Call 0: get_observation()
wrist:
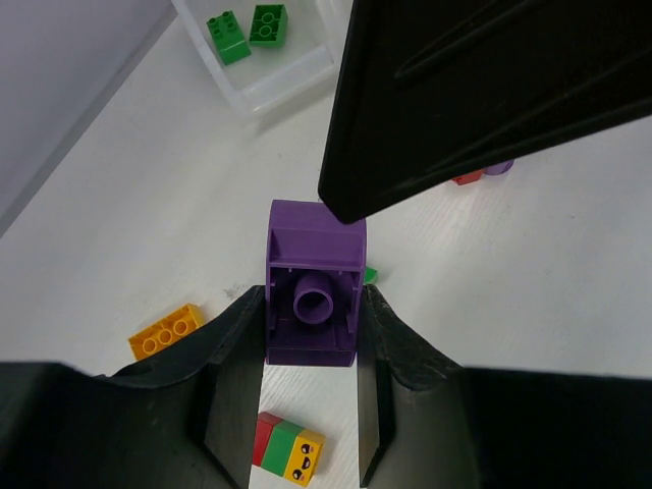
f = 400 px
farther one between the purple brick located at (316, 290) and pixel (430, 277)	pixel (430, 277)
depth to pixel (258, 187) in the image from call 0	389 mm
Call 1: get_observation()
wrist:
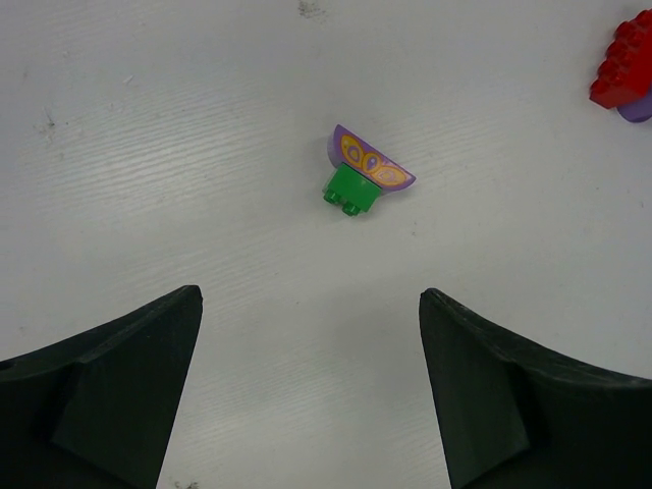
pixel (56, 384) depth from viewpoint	70 mm
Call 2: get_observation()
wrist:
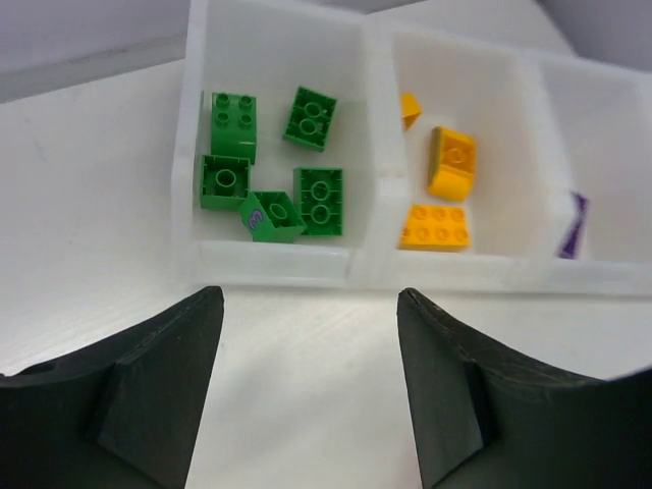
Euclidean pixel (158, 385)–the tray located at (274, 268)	146 mm
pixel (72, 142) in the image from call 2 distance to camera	267 mm
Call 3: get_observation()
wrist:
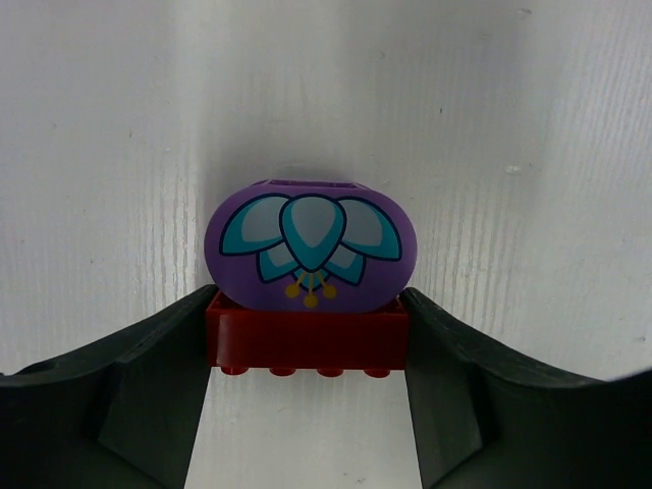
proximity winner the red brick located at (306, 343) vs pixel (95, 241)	the red brick located at (306, 343)
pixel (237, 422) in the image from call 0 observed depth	97 mm
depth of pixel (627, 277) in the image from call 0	319 mm
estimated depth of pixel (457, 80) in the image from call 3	138 mm
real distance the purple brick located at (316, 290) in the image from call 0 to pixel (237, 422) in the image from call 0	44 mm
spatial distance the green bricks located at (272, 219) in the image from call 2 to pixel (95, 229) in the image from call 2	114 mm
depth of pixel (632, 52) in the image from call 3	140 mm
